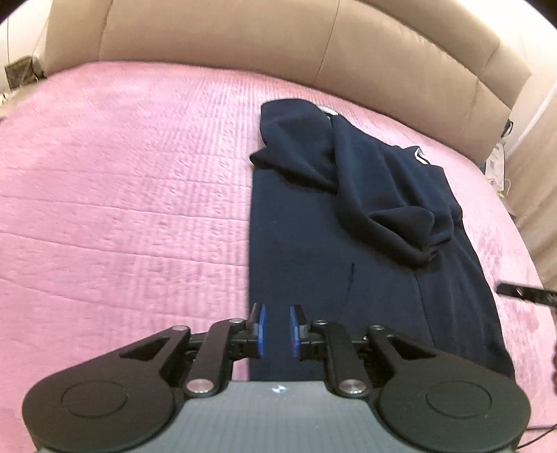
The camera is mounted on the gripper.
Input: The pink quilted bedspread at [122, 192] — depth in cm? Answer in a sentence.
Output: The estimated depth of the pink quilted bedspread at [122, 192] from the camera is 31.6 centimeters.
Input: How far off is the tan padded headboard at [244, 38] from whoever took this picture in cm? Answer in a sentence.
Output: The photo places the tan padded headboard at [244, 38] at a depth of 56.3 centimeters.
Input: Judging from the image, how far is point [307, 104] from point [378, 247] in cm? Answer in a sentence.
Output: As the crow flies, point [307, 104] to point [378, 247] is 33.0 centimeters.
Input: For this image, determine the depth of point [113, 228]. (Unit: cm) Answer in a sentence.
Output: From where the picture was taken, point [113, 228] is about 28.2 centimeters away.
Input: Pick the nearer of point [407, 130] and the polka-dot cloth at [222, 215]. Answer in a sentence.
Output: I can't tell, because I don't see any polka-dot cloth.
